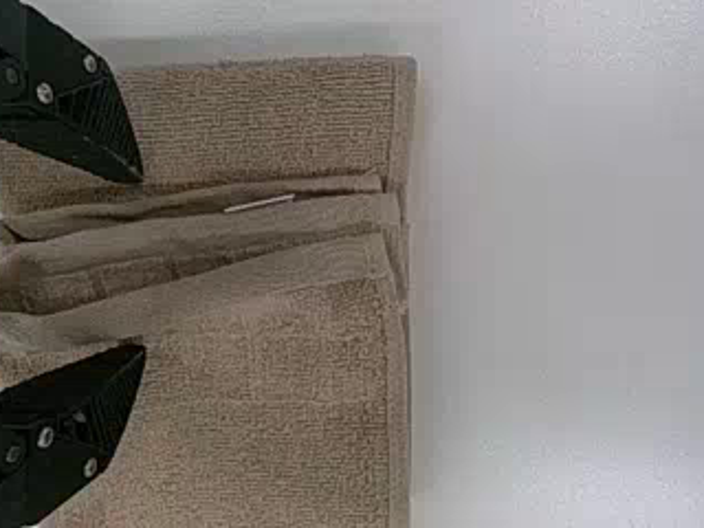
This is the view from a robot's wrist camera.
Does point (148, 414) sit beyond the 11cm mark from the camera? Answer: yes
What's the depth of the slim white tag at pixel (260, 203) in this frame (centimetres)? Answer: 18.6cm
Going by depth from the camera, is point (45, 108) the nearer one relative to point (414, 359)? Answer: yes
What distance separates point (650, 152) from the camera (centimetres)? Answer: 21.1cm
Where along the depth axis is point (326, 427), counting from the camera (centimetres)? Answer: 20.4cm
Find the distance between point (394, 419) and the camera. [centimetres] Answer: 20.2cm
